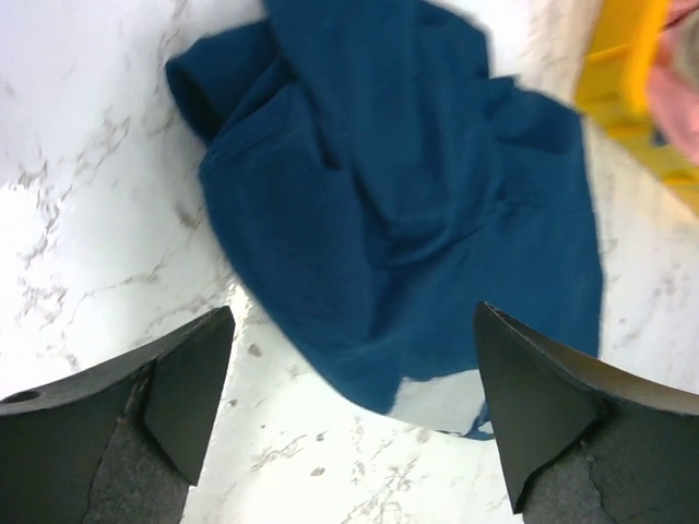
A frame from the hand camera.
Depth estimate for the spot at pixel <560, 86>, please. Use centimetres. Depth: 36.7 cm.
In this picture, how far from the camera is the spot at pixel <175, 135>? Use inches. The camera is 8.6 in from the spot at pixel <175, 135>.
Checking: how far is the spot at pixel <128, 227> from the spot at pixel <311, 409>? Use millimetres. Roughly 160 mm in a straight line.
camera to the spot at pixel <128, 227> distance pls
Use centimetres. Around 21.4 cm.
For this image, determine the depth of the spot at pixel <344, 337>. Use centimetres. About 23.7 cm.
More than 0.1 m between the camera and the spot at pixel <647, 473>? No
